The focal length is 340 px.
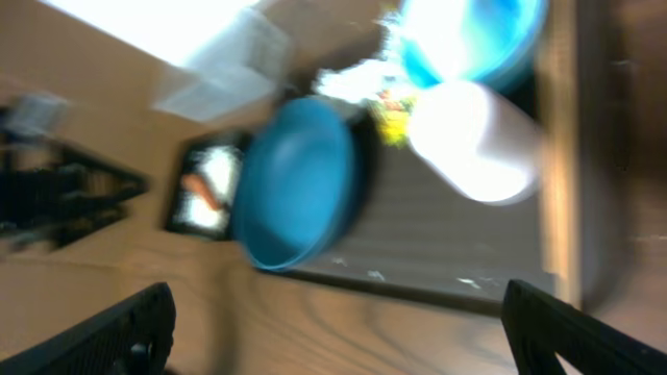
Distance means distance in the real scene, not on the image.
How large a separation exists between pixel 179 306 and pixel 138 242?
354mm

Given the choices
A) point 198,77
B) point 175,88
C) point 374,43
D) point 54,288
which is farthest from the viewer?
point 54,288

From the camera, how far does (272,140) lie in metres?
0.457

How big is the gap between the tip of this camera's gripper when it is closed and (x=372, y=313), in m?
0.243

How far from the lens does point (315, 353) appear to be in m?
0.356

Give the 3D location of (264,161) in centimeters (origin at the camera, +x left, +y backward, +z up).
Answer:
(9.1, -46.5, 3.3)

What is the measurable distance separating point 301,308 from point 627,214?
30.7 cm

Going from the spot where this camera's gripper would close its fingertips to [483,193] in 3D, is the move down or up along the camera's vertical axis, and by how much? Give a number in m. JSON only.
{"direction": "up", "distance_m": 0.030}

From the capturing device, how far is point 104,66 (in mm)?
902

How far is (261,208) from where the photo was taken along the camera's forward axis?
458 mm

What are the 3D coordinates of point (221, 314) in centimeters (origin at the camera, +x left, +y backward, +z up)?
(16.3, -50.4, -19.2)

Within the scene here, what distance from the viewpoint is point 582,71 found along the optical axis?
0.235 metres

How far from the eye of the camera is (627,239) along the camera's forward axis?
200 millimetres

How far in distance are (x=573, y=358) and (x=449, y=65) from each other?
0.240 metres

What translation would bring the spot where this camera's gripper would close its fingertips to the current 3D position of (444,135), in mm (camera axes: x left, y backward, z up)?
(-72, -117, 66)

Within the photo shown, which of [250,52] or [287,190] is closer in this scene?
[287,190]

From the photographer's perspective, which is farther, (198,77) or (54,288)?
(54,288)

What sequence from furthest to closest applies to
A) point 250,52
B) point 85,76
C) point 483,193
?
point 85,76 > point 250,52 > point 483,193

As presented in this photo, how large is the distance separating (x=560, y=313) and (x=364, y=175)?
0.969 ft

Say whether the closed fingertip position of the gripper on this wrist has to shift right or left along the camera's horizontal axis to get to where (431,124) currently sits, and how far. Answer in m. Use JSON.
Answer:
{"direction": "right", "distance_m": 0.067}

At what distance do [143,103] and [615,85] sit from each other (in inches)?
41.28

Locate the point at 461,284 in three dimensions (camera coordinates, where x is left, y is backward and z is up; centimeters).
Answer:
(-10.2, -26.4, -7.8)

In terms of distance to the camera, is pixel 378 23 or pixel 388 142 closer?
pixel 388 142

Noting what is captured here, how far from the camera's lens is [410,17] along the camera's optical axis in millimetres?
252

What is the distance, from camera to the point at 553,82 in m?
0.248

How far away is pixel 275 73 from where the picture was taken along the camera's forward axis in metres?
0.554

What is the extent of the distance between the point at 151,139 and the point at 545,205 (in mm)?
997
